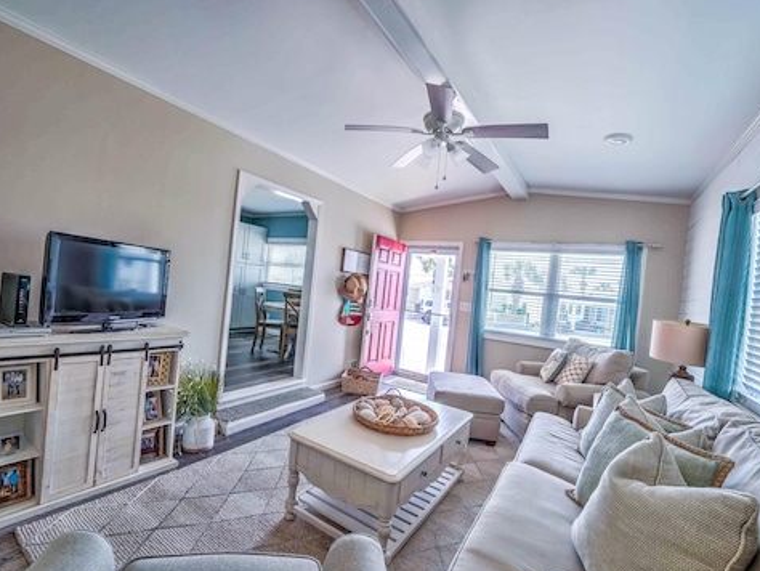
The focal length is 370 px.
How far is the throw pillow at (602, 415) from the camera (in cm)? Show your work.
Endpoints: (620, 388), (578, 450)
True size ≈ 38.7 cm
Apparent size = √((620 - 578)² + (450 - 388)²) = 75 px
Depth = focal length × true size / apparent size = 370 × 38.7 / 75 = 190.9 cm
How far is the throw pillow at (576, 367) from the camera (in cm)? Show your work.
Endpoints: (577, 354), (558, 385)
True size ≈ 33.7 cm
Apparent size = √((577 - 558)² + (385 - 354)²) = 36 px
Depth = focal length × true size / apparent size = 370 × 33.7 / 36 = 346.4 cm
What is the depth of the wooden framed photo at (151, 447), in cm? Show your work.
Endpoints: (151, 429), (149, 462)
True size ≈ 22.0 cm
Apparent size = √((151 - 149)² + (462 - 429)²) = 33 px
Depth = focal length × true size / apparent size = 370 × 22.0 / 33 = 246.7 cm
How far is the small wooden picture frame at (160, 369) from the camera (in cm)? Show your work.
Endpoints: (160, 351), (160, 385)
True size ≈ 22.6 cm
Apparent size = 385 - 351 = 34 px
Depth = focal length × true size / apparent size = 370 × 22.6 / 34 = 245.9 cm
